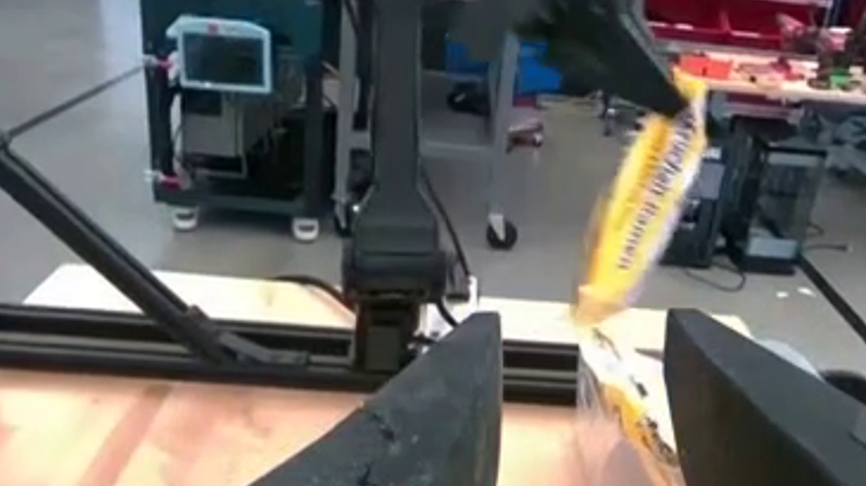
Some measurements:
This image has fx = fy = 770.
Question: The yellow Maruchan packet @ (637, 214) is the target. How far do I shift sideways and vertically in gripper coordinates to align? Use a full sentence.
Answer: Move the gripper 5.3 centimeters to the right and 7.8 centimeters down.

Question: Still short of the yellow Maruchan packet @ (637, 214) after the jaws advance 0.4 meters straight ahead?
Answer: no

